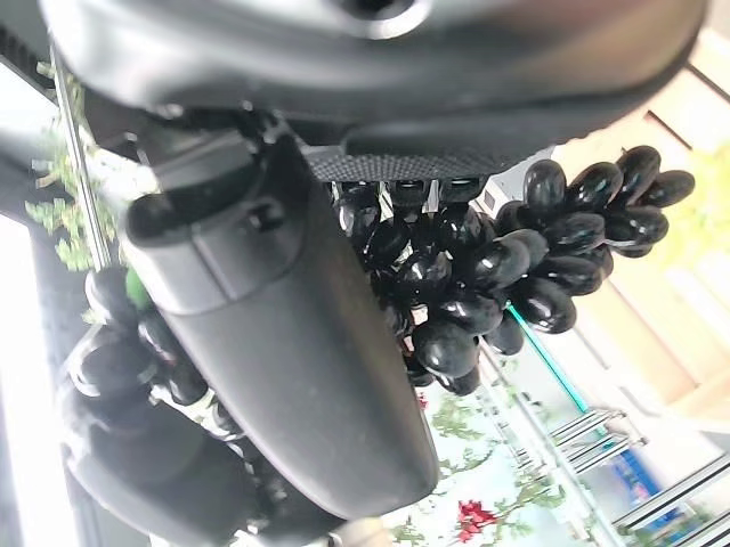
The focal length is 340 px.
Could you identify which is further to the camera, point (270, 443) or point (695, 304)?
point (695, 304)

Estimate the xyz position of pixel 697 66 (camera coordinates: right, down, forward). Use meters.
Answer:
(0.321, -0.205, 0.322)

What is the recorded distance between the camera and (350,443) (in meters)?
0.083

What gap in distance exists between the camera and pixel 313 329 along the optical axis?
6.5 cm

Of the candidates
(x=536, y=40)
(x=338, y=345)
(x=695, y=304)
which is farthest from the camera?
(x=695, y=304)

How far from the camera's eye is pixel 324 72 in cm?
4.6

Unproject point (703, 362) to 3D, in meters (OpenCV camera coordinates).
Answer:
(0.493, 0.120, 0.491)

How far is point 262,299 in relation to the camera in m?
0.060

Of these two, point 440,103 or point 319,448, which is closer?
point 440,103

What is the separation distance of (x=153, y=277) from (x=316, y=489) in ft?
0.221

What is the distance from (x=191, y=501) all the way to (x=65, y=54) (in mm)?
167

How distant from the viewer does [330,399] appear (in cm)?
7.5

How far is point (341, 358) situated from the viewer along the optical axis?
0.071 m

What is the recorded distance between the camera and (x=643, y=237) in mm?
129

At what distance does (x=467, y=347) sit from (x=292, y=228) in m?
0.079

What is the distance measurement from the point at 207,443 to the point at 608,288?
613 millimetres

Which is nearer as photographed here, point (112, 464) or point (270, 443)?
point (270, 443)

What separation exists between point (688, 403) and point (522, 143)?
616 millimetres

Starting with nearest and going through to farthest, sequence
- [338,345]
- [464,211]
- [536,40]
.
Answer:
1. [536,40]
2. [338,345]
3. [464,211]

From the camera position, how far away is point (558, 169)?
0.128 m

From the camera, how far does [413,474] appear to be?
0.095 metres

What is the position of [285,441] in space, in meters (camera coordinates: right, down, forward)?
(-0.018, 0.037, 0.078)
